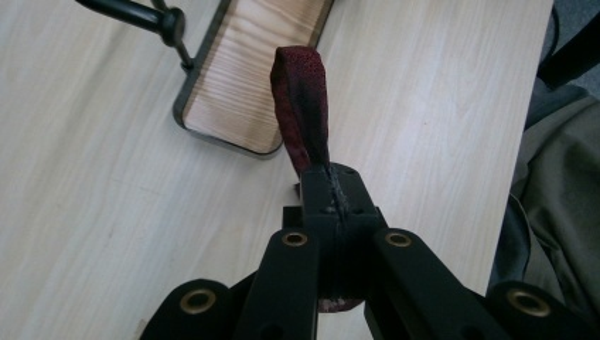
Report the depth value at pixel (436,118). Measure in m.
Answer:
Estimated at 0.31 metres.
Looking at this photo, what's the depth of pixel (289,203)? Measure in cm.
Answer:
Maybe 29 centimetres.
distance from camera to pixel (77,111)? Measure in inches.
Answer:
Around 11 inches.
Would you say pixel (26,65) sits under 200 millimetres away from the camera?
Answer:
No.
